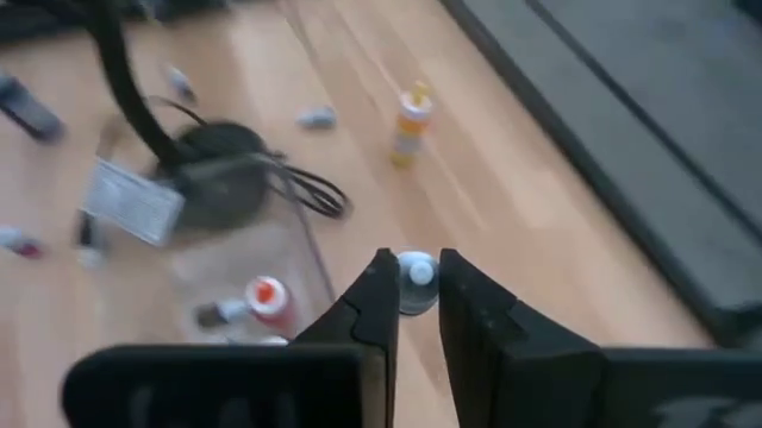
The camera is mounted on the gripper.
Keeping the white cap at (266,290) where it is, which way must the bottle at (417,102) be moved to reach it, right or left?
left

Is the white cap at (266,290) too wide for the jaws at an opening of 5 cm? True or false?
false

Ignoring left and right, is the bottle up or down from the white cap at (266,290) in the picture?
up

